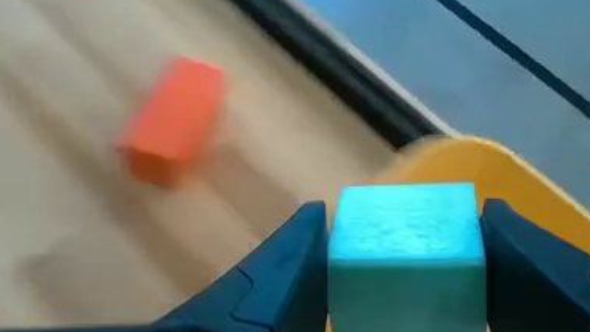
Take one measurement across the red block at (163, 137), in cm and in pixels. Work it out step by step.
Actual size ≈ 6.7 cm
Opposite edges: (136, 178), (213, 67)
Apparent size = sqrt((213 - 136)^2 + (178 - 67)^2) = 135 px
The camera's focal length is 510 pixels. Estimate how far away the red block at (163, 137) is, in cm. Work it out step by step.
Distance = focal length * actual size / apparent size = 510 * 6.7 / 135 = 25.3 cm
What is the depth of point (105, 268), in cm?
22.4
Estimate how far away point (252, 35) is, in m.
0.33
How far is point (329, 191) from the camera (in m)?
0.28
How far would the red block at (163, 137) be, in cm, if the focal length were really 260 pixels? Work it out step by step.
Distance = focal length * actual size / apparent size = 260 * 6.7 / 135 = 12.9 cm
